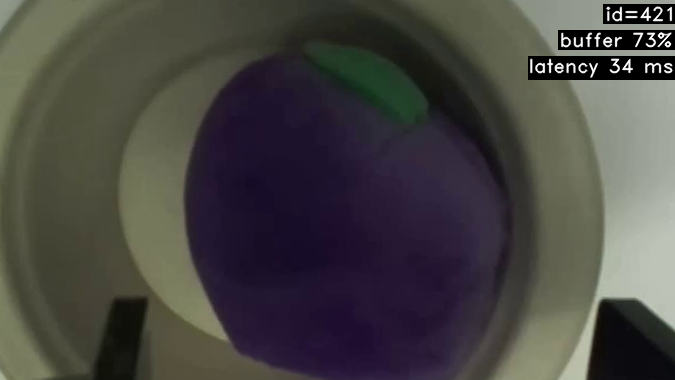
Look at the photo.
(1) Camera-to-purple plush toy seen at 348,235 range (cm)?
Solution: About 17.3 centimeters.
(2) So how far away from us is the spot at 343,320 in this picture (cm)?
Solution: About 17.7 centimeters.
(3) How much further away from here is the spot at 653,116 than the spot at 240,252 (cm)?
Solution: About 4.2 centimeters.
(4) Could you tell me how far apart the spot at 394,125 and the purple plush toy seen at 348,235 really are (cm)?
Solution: About 2.6 centimeters.
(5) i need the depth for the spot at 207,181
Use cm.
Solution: About 18.2 centimeters.
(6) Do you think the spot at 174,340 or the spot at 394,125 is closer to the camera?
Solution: The spot at 394,125.
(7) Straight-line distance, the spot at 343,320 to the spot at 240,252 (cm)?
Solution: About 2.7 centimeters.
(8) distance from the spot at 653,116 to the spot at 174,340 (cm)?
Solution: About 14.3 centimeters.
